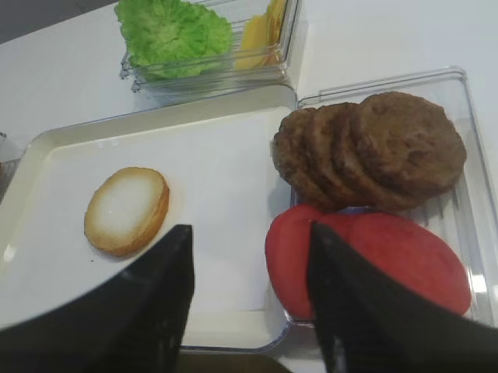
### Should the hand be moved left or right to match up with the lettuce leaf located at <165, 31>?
Confirmed: left.

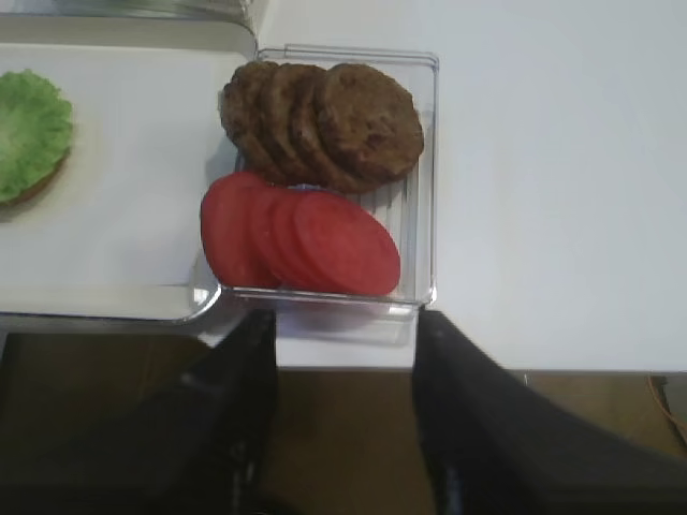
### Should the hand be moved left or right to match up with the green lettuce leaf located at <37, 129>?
Confirmed: left.

